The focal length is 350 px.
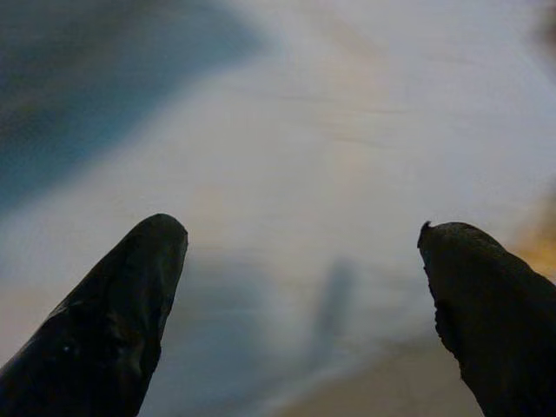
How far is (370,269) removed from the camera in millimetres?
183

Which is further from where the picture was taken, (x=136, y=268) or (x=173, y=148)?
(x=173, y=148)

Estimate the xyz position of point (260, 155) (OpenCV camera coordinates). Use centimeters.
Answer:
(-0.9, -2.5, 17.2)

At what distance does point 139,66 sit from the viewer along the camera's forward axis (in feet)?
0.537

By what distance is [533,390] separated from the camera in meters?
0.060

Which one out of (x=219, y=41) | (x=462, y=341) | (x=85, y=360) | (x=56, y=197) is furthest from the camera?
(x=219, y=41)

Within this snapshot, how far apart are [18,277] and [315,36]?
0.623 feet

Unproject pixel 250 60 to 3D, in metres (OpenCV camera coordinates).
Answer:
(-0.014, -0.078, 0.187)

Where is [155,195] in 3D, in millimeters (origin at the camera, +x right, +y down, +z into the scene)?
(-51, -5, 147)

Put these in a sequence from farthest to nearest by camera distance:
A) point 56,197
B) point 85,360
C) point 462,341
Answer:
point 56,197 > point 462,341 > point 85,360

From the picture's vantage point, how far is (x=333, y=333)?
17.1 centimetres

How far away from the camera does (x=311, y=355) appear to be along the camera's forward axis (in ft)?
0.565

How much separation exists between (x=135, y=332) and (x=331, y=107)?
0.533 ft

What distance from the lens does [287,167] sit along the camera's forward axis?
0.176 meters

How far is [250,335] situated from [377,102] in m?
0.150

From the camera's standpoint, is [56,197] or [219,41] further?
[219,41]

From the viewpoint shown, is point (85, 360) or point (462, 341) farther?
point (462, 341)

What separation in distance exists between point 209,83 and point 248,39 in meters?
0.039

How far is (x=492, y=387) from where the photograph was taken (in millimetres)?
70

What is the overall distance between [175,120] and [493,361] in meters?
0.145

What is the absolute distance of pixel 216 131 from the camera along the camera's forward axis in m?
0.166

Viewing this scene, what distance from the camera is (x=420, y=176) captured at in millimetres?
209

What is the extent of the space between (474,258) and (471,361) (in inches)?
0.87
